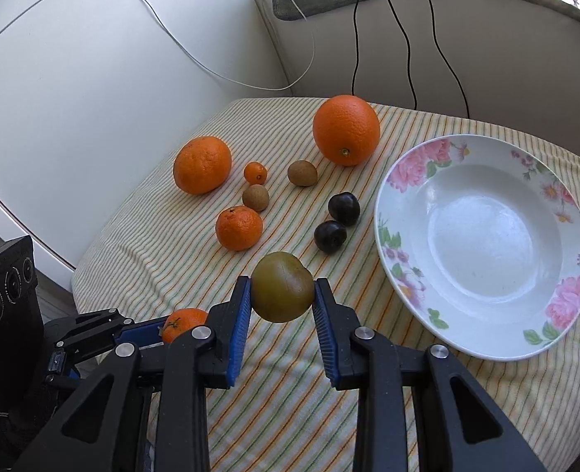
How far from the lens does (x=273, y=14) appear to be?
379 mm

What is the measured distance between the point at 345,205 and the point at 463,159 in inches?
4.31

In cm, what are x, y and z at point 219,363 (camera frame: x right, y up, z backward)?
(-2.0, -3.8, -6.6)

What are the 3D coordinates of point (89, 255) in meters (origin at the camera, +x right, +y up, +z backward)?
(-0.298, -0.035, -0.291)

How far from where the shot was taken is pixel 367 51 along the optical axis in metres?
0.34

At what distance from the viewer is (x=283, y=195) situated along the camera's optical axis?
0.772ft

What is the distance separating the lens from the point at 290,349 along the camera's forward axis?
149mm

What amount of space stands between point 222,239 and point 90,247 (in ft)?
0.91

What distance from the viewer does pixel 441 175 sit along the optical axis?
170 mm

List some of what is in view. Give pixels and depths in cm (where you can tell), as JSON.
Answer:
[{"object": "greenish-yellow fruit", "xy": [281, 287], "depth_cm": 10.4}, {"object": "empty flowered plate", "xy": [401, 174], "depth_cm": 16.9}, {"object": "white wall panel", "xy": [71, 83]}, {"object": "mandarin", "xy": [238, 228], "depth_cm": 19.0}, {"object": "tiny orange fruit", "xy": [255, 173], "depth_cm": 24.8}]

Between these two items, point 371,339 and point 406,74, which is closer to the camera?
point 371,339

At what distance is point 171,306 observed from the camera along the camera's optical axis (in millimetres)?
193

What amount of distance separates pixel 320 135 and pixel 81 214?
0.37m

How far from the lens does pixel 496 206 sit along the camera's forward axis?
148 mm

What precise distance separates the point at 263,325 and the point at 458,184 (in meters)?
0.18

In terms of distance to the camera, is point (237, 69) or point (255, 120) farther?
point (237, 69)

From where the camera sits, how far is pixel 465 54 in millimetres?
248

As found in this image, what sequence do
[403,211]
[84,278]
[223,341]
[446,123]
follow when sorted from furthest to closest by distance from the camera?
[84,278], [446,123], [403,211], [223,341]
